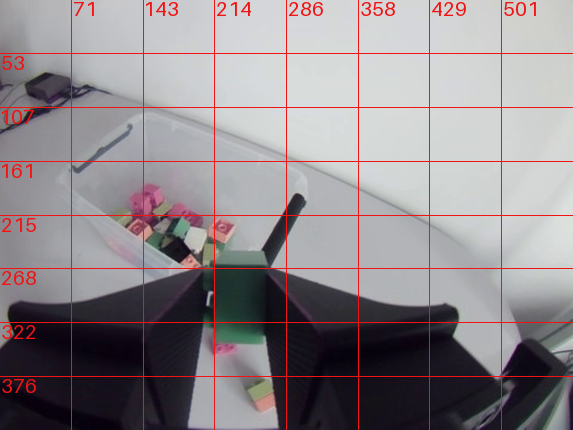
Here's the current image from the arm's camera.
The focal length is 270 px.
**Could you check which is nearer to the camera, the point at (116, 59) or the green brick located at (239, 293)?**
the green brick located at (239, 293)

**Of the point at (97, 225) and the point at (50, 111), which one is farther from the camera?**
the point at (50, 111)

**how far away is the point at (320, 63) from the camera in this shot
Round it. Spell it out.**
forty-six centimetres

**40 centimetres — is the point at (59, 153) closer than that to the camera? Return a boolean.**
false

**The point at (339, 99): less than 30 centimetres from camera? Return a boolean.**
false

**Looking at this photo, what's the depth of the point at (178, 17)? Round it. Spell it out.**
forty-six centimetres

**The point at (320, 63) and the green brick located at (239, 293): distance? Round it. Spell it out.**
forty-nine centimetres

